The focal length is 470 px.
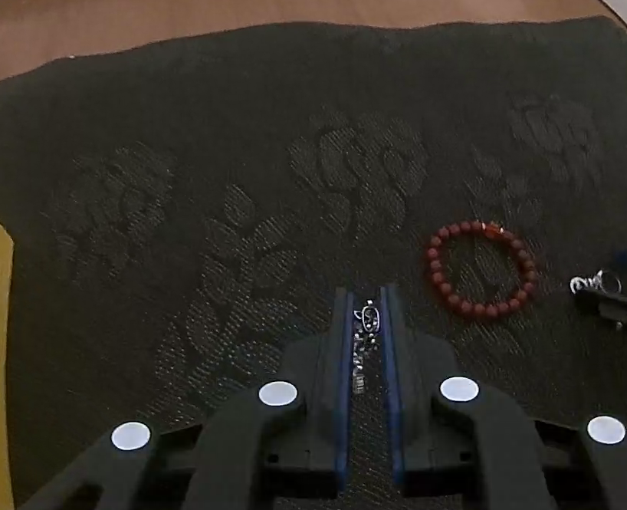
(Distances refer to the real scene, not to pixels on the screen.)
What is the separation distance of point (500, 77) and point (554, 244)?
159mm

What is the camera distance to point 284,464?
0.239 ft

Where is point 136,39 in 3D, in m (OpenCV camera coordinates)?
(-0.449, -0.508, 1.010)

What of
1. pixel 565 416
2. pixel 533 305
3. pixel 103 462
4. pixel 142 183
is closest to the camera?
pixel 103 462

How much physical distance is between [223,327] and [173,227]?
67 mm

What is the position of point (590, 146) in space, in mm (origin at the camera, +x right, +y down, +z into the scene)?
(216, -80, 314)

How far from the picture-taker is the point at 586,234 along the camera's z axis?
273 mm

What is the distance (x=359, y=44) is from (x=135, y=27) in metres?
0.935

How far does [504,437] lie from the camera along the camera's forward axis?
69 millimetres

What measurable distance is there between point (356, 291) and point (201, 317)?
0.270 feet

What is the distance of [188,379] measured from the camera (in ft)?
0.726

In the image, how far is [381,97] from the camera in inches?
12.62

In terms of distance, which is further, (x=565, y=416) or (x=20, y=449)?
(x=565, y=416)

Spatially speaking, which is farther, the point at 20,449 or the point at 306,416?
the point at 20,449

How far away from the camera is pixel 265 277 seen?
250 mm

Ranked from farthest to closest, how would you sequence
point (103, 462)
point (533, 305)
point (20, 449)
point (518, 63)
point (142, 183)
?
point (518, 63) → point (142, 183) → point (533, 305) → point (20, 449) → point (103, 462)

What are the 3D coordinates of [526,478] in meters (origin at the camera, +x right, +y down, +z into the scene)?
(0.030, 0.035, 0.060)

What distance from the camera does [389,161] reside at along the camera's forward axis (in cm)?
29.3

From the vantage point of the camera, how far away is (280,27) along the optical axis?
0.356 metres

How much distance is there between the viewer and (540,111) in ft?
1.075

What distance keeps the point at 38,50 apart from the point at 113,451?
4.144ft

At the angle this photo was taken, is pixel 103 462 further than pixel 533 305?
No

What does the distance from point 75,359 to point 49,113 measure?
7.38 inches
